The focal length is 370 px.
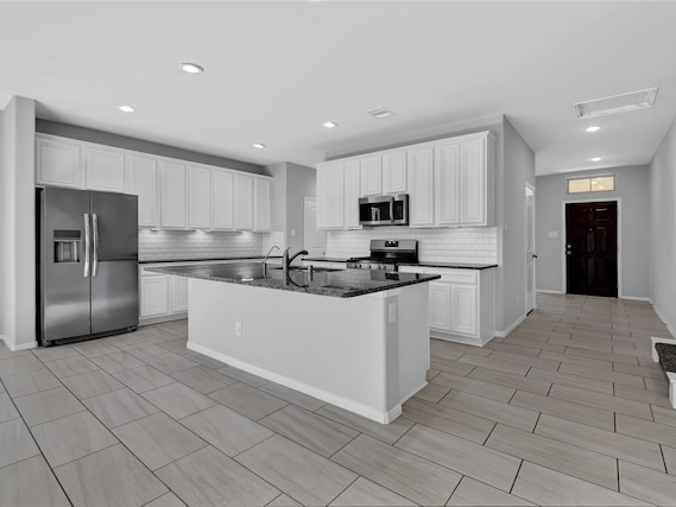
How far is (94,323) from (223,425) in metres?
3.13

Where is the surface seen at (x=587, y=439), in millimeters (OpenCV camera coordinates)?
(1491, 1114, 2161)

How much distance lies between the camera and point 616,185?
7487 millimetres

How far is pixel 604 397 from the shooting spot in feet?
9.02

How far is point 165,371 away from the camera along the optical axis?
3372 millimetres

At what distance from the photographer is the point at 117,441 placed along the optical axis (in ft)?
7.21

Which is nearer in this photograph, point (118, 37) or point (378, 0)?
point (378, 0)

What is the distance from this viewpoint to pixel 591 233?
25.5 feet

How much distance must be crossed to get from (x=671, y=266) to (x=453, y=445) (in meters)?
4.54

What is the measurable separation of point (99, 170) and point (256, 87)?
2.71 meters

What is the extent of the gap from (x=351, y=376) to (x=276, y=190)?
5.33 metres

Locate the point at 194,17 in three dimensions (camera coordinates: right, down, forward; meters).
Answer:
(-0.99, -1.63, 2.53)

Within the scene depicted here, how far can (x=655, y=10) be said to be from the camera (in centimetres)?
241

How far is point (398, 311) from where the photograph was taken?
2.56 meters

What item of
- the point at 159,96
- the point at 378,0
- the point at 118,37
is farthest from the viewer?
the point at 159,96

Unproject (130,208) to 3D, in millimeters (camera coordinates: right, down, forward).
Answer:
(-2708, -589, 4812)

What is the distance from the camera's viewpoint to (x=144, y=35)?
275 centimetres

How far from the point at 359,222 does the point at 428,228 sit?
102 centimetres

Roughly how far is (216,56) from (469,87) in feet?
7.85

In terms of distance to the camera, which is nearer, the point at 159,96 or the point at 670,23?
the point at 670,23

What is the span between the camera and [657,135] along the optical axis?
5.23 metres

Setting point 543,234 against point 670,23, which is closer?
point 670,23

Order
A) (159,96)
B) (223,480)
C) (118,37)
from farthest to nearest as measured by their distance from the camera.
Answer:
(159,96) > (118,37) > (223,480)
